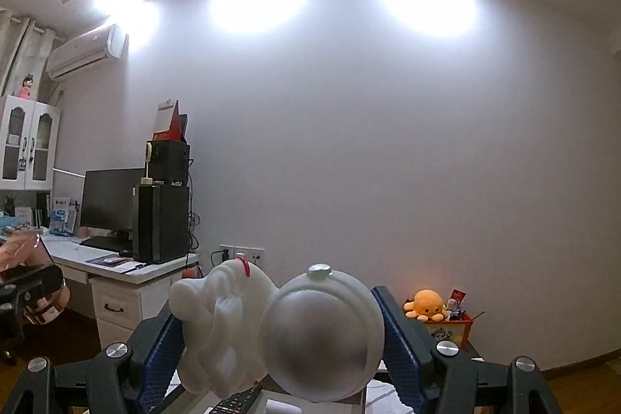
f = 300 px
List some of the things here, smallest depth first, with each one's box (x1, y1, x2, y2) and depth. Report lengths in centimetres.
white desk: [41, 234, 198, 348], 107.4 cm
orange octopus plush: [403, 289, 444, 322], 113.7 cm
black computer tower: [133, 183, 189, 263], 128.2 cm
black computer tower: [146, 139, 190, 185], 130.6 cm
black computer monitor: [80, 167, 143, 238], 152.5 cm
white air conditioner: [47, 24, 126, 81], 157.4 cm

